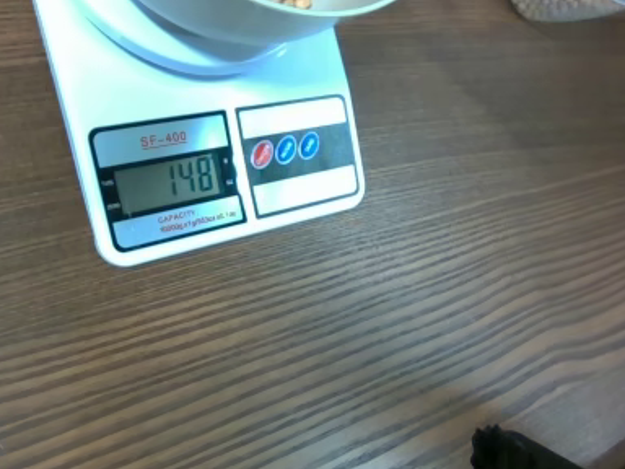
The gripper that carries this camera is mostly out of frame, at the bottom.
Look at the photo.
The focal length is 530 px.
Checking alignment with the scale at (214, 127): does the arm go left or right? Left, no doubt.
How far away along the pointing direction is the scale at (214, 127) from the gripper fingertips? 7.3 in along the approach axis.
